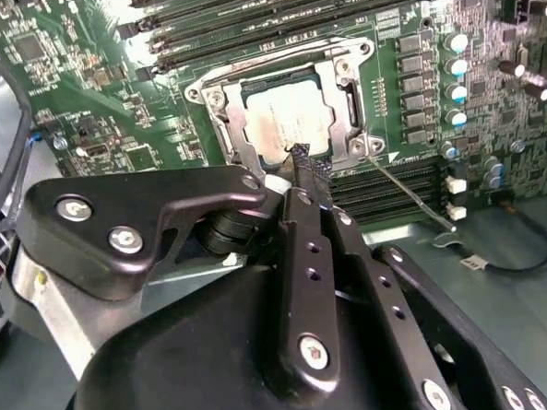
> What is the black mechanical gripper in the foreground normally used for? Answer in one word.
Grasping
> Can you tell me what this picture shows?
A black robotic gripper is reaching toward the metal-framed processor socket on a green computer circuit board.
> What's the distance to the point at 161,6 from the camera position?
Depth: 6.8in.
